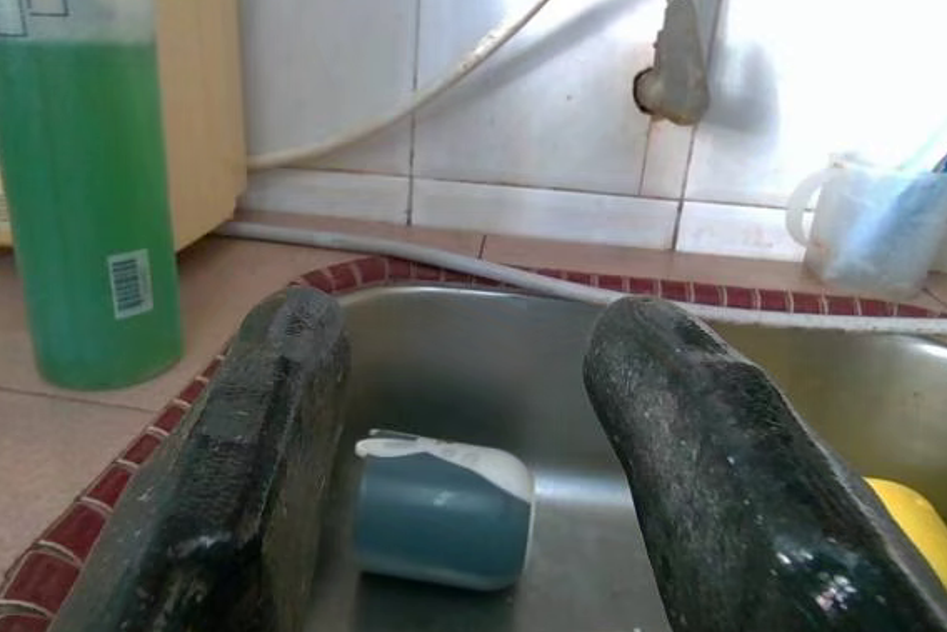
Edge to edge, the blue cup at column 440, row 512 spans 4 inches.
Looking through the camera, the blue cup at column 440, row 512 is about 14 inches away.
